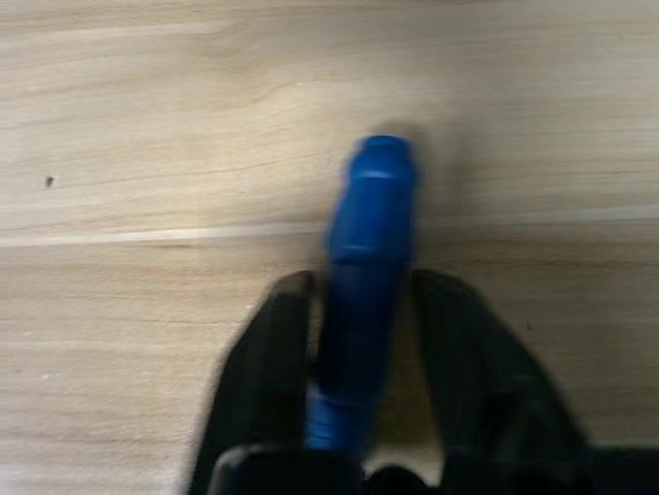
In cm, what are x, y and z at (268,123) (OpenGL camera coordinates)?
(-1.9, 3.9, -12.5)

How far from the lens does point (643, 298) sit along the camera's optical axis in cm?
10.5

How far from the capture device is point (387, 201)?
103 mm

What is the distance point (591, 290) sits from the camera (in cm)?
10.7

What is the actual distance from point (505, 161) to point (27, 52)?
16.4 cm

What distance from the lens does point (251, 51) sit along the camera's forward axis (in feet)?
0.429

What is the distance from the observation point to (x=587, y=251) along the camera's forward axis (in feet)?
0.356

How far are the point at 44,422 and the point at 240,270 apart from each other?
2.85 inches

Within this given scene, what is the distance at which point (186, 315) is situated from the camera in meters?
0.118

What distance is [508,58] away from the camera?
0.120 m

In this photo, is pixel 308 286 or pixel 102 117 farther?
pixel 102 117

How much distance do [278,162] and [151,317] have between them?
0.195 ft

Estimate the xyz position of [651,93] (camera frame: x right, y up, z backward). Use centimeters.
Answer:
(9.2, 4.5, -11.4)

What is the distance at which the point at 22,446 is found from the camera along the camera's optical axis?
0.117m

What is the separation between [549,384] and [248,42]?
12.7 cm

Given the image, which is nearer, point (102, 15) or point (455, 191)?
point (455, 191)

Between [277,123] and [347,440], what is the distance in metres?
0.091

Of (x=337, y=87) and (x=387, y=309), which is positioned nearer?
(x=387, y=309)

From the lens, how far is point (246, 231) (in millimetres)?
120

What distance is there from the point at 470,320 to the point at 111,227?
0.108m

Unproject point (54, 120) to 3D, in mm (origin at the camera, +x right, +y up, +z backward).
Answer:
(-93, 44, -136)
